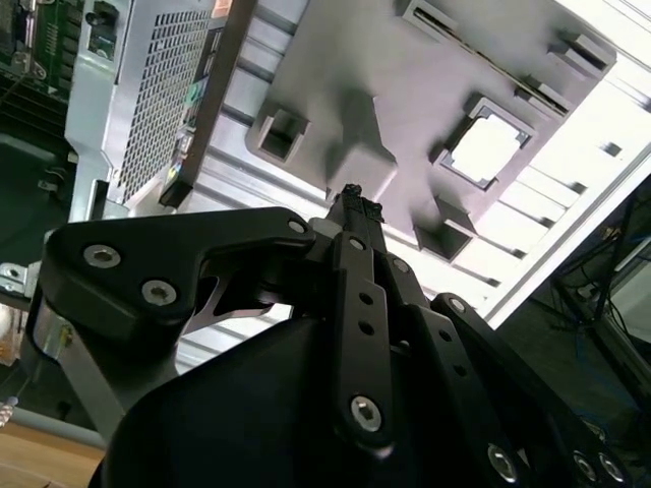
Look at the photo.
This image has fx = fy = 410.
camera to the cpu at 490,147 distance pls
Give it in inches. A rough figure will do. about 13 in
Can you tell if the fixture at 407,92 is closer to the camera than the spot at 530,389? nope
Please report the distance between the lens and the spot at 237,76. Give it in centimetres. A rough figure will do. about 32 cm
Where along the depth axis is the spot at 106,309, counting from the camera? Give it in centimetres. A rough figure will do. about 7 cm
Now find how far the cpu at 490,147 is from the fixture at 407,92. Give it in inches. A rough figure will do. about 3 in
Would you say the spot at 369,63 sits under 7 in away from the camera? nope
